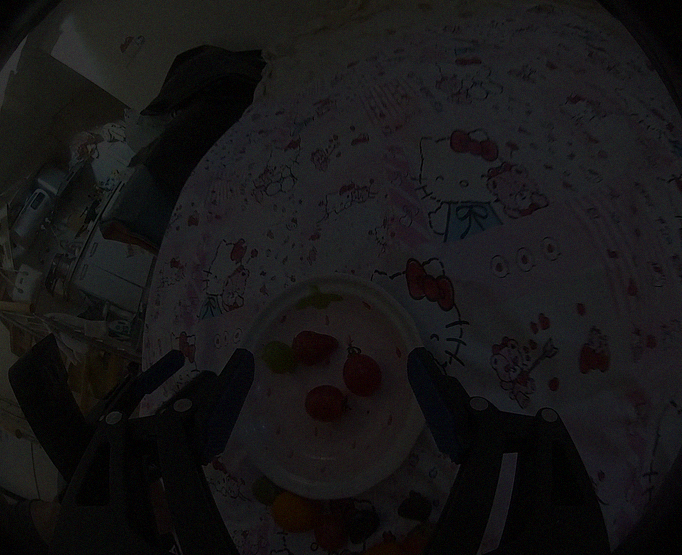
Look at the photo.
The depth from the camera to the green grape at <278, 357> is 23.8 centimetres.
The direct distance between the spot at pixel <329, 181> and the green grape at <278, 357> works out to 21.8 centimetres.
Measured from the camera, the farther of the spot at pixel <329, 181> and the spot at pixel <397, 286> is the spot at pixel <329, 181>.
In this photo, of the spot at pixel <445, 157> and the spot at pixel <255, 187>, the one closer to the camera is the spot at pixel <445, 157>.
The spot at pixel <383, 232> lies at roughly 23.0 centimetres from the camera.
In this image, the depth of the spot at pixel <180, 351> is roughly 21.0 centimetres.
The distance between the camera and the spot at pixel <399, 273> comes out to 20.6 centimetres.
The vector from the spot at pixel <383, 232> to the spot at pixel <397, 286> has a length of 5.3 centimetres.
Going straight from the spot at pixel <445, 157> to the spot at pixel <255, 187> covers 29.6 centimetres.
